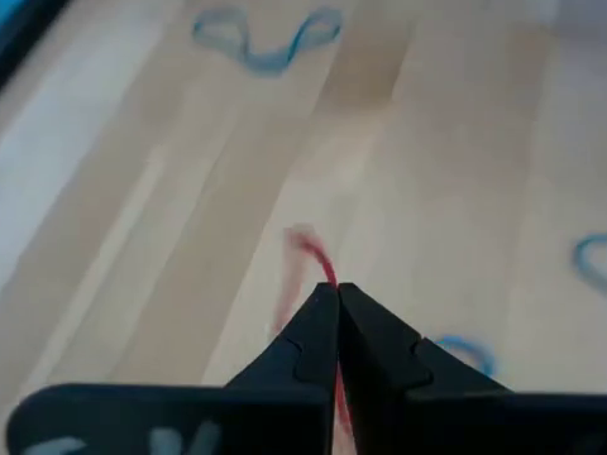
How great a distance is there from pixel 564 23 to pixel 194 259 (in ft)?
1.007

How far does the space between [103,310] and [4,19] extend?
0.264 metres

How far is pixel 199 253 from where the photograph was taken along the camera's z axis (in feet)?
0.793

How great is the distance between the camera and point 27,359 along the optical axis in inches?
8.66

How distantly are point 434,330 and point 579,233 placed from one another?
0.102 metres

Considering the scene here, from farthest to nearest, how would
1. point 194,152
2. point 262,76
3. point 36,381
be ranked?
1. point 262,76
2. point 194,152
3. point 36,381

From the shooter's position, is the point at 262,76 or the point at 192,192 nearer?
the point at 192,192

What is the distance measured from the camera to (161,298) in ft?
0.758

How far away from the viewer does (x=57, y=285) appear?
238 mm

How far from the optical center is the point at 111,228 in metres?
0.252

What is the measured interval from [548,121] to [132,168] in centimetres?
27.2

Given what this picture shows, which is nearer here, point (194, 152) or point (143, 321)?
point (143, 321)

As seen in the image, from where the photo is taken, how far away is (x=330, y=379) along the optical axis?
6.1 cm

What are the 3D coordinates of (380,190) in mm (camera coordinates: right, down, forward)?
(46, -23, 253)

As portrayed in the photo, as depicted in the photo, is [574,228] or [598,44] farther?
[598,44]

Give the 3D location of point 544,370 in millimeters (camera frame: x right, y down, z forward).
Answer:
(119, 71, 205)

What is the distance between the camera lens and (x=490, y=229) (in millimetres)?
238

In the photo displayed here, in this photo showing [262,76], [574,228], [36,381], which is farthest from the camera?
[262,76]

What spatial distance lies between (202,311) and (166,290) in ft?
0.086

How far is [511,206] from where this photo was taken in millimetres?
243

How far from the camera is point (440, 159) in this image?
0.851 ft

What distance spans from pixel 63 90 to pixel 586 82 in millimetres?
371

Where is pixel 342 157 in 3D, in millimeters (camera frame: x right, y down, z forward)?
(24, -45, 264)
